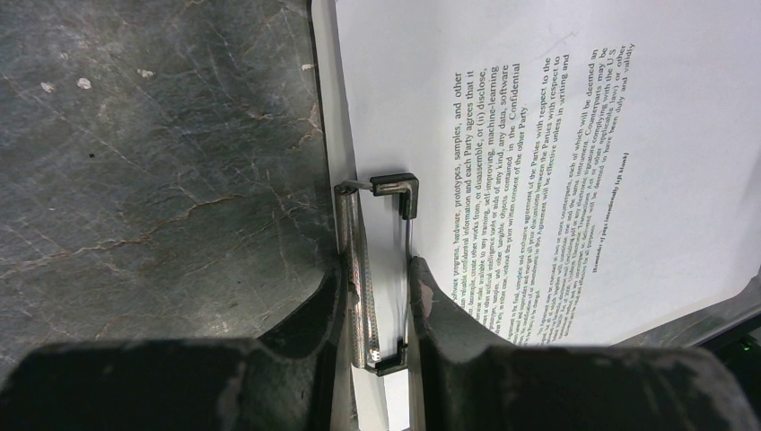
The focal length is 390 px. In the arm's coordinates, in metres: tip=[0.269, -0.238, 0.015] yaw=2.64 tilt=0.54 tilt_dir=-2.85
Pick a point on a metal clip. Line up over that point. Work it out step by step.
Metal clip: pixel (400, 183)
Where the gripper would land: (376, 258)
Offset right in the image ≈ 0.006 m
Offset up in the image ≈ 0.035 m
Image right, in the arm's axes = (cos(yaw), sin(yaw)) = (cos(2.64), sin(2.64)) = (-0.877, 0.481)
Image up, in the arm's axes = (-sin(yaw), cos(yaw)) = (-0.481, -0.877)
Move = offset right · image right + offset up · image up = 0.006 · (-0.877, 0.481) + 0.035 · (-0.481, -0.877) = (-0.022, -0.028) m
Target = tip + move = (0.269, -0.238) + (-0.022, -0.028) = (0.247, -0.266) m
Length of the move = √((-0.022)² + (-0.028)²) = 0.036 m
Already lined up (within 0.02 m)? 0.036 ≥ 0.02, so no
